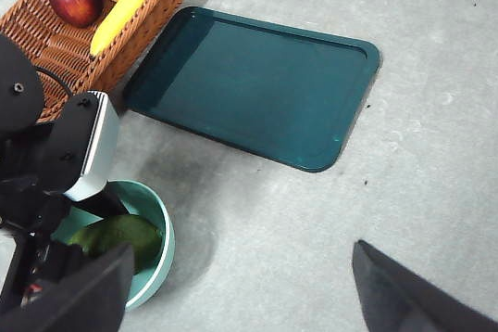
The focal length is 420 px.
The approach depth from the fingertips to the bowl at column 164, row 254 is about 18 centimetres.
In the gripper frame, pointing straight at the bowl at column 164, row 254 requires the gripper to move down.
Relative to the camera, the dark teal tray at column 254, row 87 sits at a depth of 46 centimetres.
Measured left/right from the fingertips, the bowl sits 6 centimetres left.
